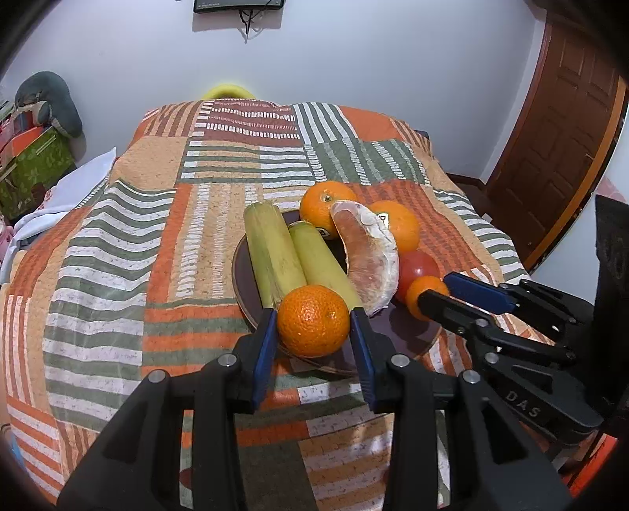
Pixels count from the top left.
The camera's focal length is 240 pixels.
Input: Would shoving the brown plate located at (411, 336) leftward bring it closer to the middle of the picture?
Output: Yes
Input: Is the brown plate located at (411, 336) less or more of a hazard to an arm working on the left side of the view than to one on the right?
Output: Less
